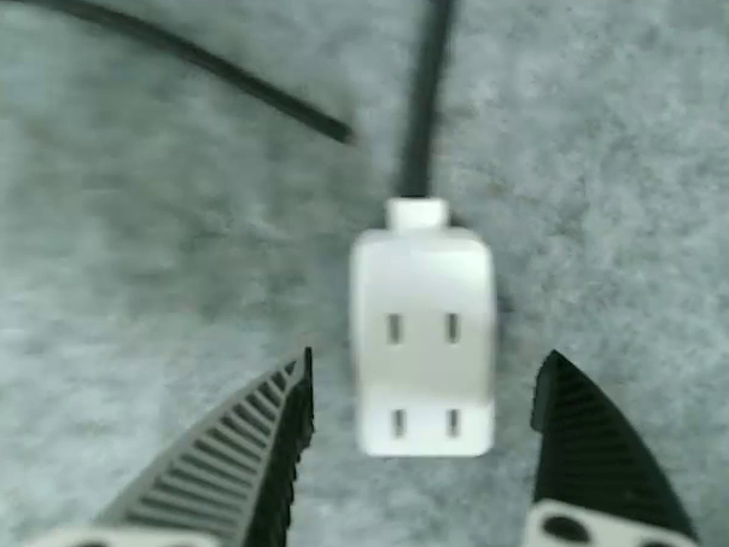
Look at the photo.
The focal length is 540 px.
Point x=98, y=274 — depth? around 15.1 cm
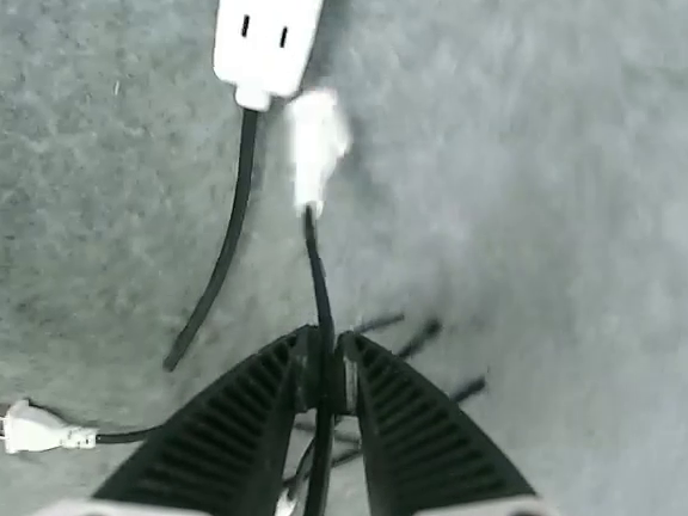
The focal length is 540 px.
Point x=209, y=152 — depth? around 21.0 cm
